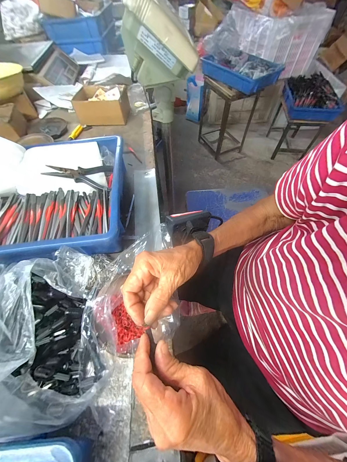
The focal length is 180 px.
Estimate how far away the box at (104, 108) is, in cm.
57.3
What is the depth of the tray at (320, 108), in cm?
117.9
